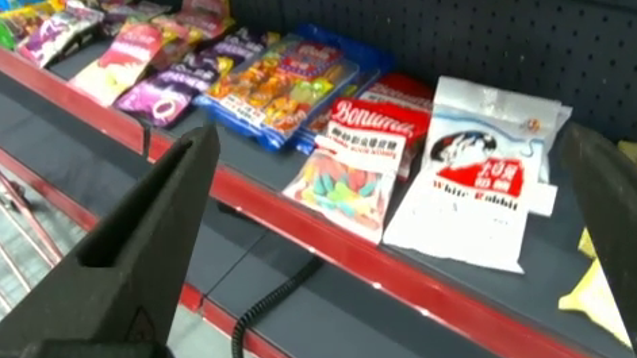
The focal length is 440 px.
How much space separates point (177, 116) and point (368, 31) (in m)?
0.30

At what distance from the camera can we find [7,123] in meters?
1.30

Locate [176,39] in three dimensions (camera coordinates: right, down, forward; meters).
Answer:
(-0.227, -0.225, 0.728)

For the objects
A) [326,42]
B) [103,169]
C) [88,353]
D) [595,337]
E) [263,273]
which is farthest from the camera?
[103,169]

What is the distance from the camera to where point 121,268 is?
0.08 metres

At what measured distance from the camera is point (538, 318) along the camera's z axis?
0.40 m

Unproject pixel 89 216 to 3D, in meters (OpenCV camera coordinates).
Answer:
(-0.525, 0.087, 1.083)

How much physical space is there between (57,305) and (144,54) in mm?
706

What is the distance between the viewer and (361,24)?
661 mm

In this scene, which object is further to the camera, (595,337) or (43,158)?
(43,158)

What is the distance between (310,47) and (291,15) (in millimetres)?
112

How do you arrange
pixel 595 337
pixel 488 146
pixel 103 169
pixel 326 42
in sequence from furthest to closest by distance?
pixel 103 169, pixel 326 42, pixel 488 146, pixel 595 337

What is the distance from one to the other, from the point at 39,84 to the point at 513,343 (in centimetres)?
80.4

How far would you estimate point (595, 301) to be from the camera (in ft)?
1.26

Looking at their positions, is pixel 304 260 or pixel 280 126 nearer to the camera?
pixel 280 126

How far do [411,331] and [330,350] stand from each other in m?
0.15

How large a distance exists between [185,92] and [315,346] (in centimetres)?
48.9

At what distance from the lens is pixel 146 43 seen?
2.360ft

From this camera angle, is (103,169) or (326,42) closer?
(326,42)

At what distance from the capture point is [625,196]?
9.1 cm

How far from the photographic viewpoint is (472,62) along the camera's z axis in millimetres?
591

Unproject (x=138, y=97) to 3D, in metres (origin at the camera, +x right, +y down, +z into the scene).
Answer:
(-0.256, -0.117, 0.656)

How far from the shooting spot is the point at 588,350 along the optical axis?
0.38m
